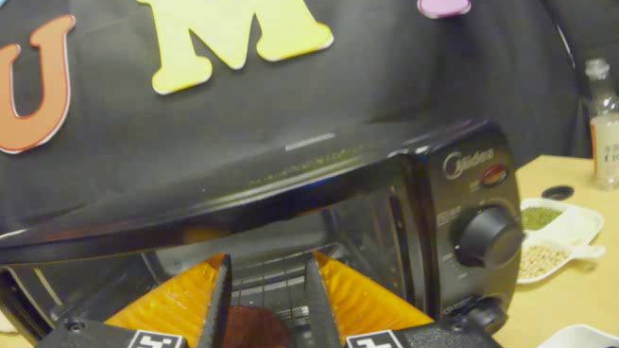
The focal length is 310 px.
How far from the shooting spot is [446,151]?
10.6 centimetres

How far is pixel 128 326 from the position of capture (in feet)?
0.248

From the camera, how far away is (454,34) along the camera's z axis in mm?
520

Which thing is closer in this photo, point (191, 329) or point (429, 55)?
point (191, 329)

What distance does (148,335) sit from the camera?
69 mm

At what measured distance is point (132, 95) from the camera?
43.9 centimetres

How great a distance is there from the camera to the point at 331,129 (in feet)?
1.623

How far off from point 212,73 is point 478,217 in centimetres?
47.3

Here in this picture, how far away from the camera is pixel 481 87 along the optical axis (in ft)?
1.780

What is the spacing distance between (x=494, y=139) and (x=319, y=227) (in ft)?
0.844

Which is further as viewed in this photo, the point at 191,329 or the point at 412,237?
the point at 412,237

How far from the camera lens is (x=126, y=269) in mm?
268

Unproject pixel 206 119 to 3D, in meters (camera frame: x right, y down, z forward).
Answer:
(-0.166, -0.099, 0.465)

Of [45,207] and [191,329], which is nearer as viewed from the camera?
[191,329]

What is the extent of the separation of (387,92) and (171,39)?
403 millimetres

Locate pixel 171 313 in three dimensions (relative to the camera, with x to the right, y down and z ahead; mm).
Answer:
(-47, 60, 91)

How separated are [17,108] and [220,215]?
63.3cm
